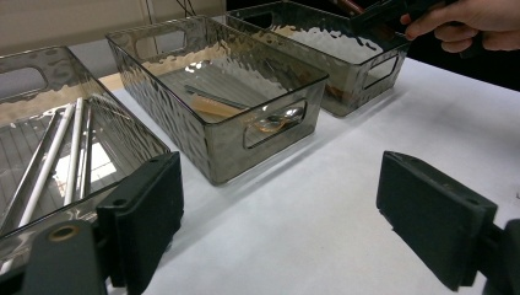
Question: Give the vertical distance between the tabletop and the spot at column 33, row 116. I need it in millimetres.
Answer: Its height is 0 millimetres.

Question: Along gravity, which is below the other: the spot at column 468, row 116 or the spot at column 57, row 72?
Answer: It's the spot at column 468, row 116.

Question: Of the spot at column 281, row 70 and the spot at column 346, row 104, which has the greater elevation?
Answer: The spot at column 281, row 70 is higher.

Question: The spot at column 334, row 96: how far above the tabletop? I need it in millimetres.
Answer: Its height is 27 millimetres.

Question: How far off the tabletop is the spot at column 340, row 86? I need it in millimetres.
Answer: It's 44 millimetres up.

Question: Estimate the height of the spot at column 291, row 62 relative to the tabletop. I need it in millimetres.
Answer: Its height is 71 millimetres.

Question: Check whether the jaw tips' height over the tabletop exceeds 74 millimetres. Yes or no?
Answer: Yes

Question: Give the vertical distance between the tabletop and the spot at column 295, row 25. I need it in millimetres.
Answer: Its height is 37 millimetres.

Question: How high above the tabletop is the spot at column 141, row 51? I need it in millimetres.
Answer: Its height is 43 millimetres.

